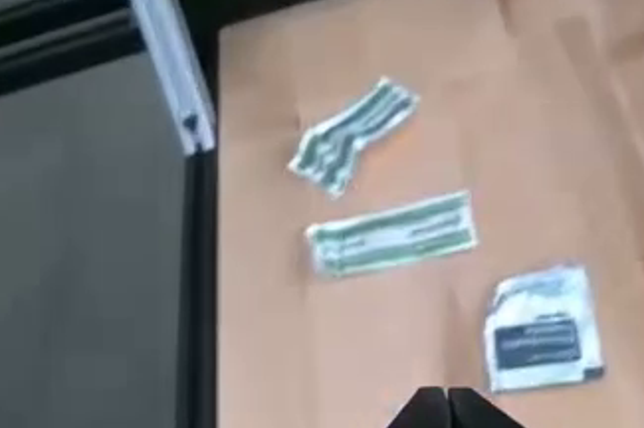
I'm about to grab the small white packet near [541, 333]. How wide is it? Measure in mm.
Around 48 millimetres across.
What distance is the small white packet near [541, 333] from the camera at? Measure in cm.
That's 28.9 centimetres.
